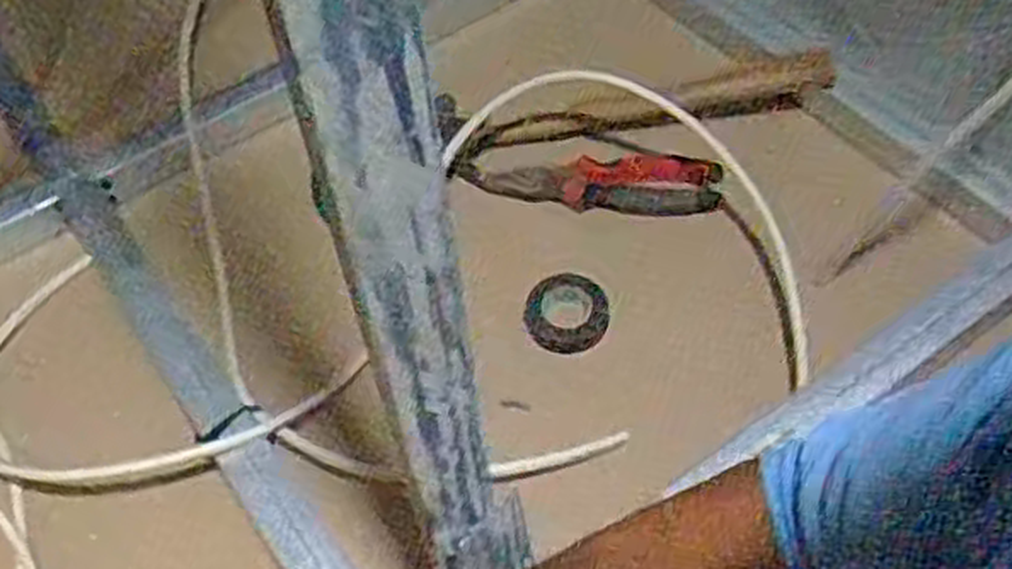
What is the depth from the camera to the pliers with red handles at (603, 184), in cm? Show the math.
Edge pixels: (456, 175), (713, 189)
Real size across the line of sight ≈ 22.7 cm
Size in the image = sqrt((713 - 456)^2 + (189 - 175)^2) = 257 px
Focal length ≈ 990 px
Distance = focal length * real size / size in the image = 990 * 22.7 / 257 = 87.4 cm
